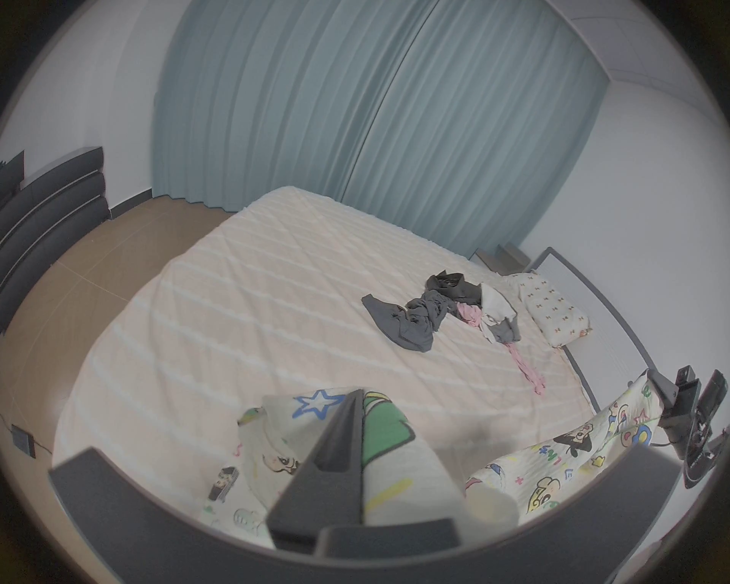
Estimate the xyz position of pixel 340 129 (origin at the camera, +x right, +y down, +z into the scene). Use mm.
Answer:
(-146, -1023, 1019)

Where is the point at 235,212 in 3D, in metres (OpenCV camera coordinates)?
(-1.036, -0.637, 1.352)

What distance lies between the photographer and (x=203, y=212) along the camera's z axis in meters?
1.24

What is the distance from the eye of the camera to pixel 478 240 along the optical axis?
5.197 ft

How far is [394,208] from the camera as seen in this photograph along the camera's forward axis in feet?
4.50

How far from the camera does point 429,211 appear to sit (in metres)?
1.40

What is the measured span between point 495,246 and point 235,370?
81.86 inches

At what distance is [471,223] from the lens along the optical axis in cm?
146.3

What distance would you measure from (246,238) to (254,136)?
1.05m

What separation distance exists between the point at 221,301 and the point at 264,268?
150 mm

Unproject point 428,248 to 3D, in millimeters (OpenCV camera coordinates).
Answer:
(381, -256, 1112)

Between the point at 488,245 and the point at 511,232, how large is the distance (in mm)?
270

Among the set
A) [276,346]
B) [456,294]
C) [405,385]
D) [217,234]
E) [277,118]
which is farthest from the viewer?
[277,118]

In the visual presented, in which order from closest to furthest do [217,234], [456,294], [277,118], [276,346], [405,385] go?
[276,346], [405,385], [217,234], [456,294], [277,118]

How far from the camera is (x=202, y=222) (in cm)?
114.0

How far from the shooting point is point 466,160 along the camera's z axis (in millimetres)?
1141

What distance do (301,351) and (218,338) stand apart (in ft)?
0.51

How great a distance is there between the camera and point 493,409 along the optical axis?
406mm

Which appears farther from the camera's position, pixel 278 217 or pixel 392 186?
pixel 392 186

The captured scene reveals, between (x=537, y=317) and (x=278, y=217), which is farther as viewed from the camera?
(x=537, y=317)

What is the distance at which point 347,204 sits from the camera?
4.391 feet

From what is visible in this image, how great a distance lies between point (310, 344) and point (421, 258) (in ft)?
2.38
